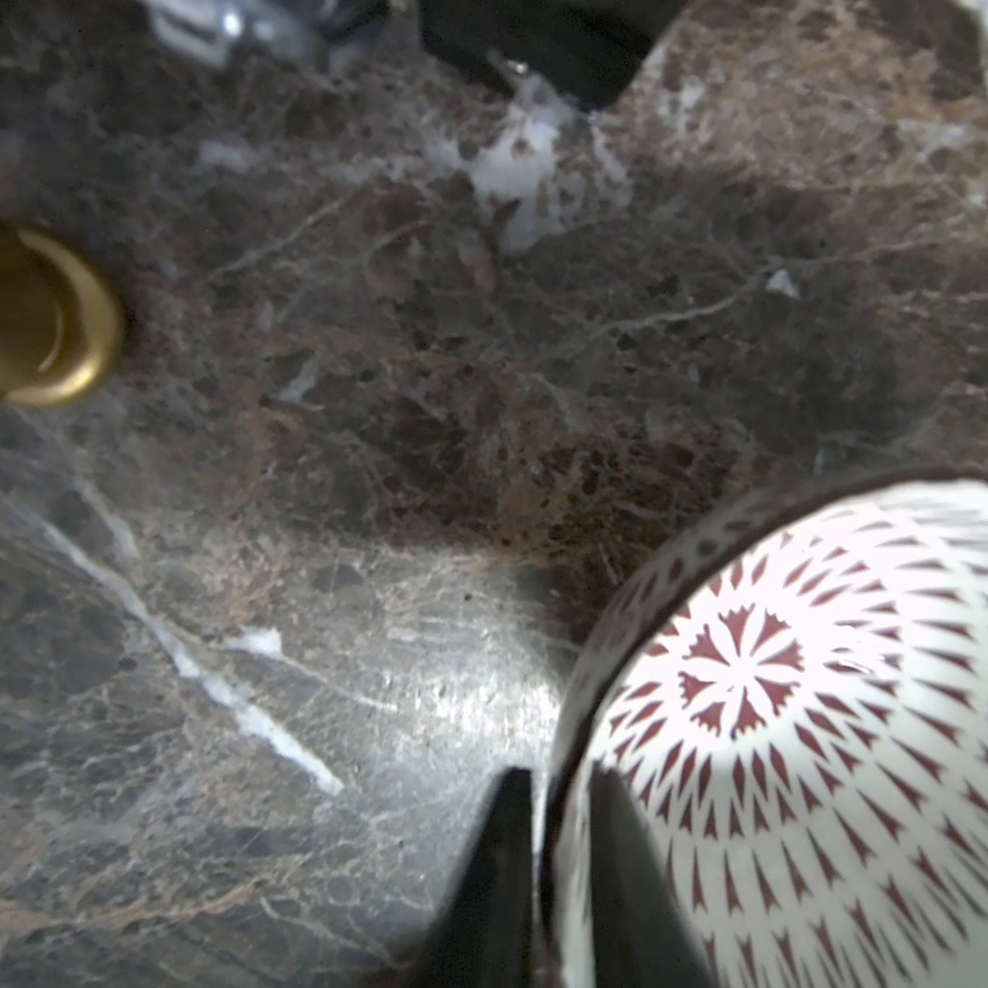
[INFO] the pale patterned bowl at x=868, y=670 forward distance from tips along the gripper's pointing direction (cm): 4
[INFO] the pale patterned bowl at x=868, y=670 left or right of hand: right
